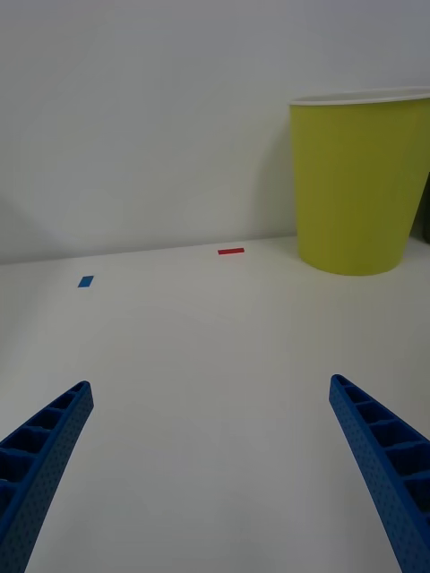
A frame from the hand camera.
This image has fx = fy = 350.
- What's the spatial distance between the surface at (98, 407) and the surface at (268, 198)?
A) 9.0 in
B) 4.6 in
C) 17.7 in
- C
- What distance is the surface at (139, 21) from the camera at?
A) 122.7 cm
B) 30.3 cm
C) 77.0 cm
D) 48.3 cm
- D
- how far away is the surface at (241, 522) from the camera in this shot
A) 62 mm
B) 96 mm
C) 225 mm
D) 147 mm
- C
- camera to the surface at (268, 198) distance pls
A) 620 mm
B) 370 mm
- A
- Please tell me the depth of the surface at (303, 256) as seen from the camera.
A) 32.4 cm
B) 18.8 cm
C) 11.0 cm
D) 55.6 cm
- D
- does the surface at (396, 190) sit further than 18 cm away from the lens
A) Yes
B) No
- A
